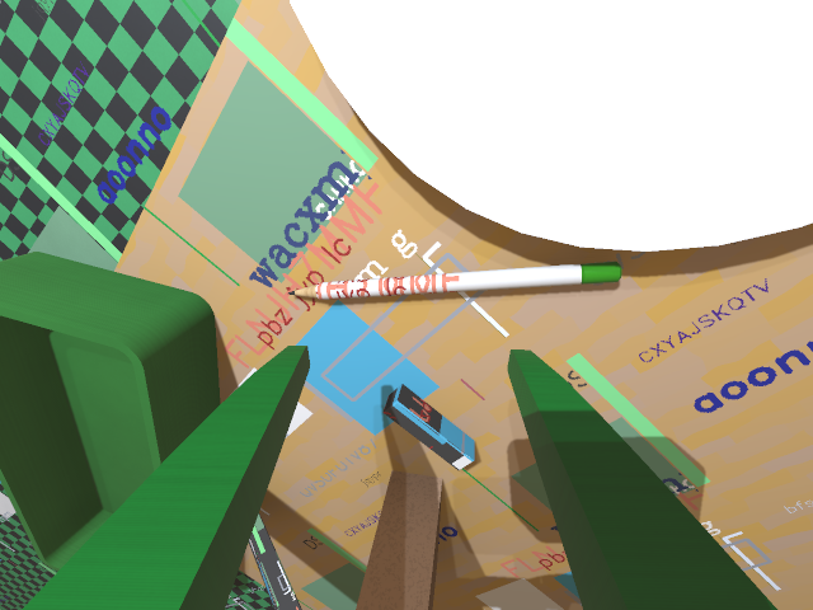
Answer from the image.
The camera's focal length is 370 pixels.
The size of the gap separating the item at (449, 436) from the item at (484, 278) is 52 mm.
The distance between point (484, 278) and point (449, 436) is 88 mm.
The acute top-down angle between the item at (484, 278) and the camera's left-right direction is 8°.
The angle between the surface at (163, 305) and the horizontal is 90°.
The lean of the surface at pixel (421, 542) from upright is 0°.
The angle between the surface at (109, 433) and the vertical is 90°.
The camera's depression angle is 62°.
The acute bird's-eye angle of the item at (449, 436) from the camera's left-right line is 40°.
